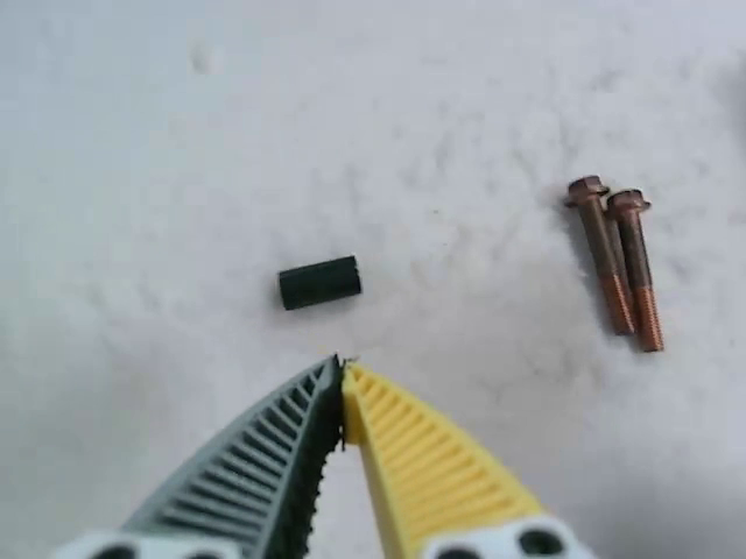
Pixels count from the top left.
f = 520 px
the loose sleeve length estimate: 39 mm.
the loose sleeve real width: 20 mm.
